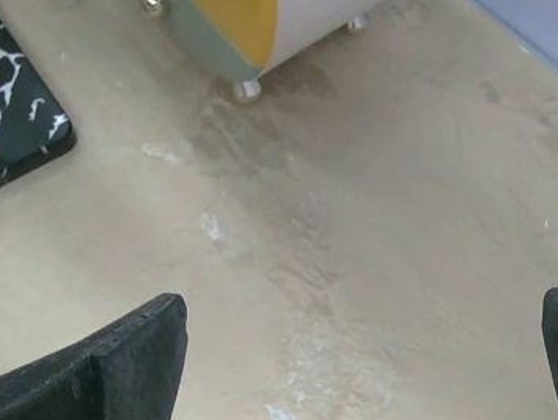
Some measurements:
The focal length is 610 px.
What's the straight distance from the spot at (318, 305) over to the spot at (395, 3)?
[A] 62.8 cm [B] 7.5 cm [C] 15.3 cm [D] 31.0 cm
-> [D]
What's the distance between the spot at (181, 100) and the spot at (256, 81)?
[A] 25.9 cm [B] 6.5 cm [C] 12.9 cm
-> [B]
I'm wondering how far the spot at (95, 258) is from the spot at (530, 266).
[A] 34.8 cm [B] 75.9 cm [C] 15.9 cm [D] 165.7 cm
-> [A]
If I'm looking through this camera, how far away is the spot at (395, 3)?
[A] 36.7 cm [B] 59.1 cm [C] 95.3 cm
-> [B]
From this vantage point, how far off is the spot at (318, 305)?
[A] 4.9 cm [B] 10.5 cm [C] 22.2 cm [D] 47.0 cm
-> [D]
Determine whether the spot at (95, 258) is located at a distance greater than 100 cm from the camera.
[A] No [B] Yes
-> [A]
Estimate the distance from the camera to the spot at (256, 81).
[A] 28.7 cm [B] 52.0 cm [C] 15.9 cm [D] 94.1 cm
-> [B]
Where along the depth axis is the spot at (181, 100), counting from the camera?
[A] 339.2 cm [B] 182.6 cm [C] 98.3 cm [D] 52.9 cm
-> [D]
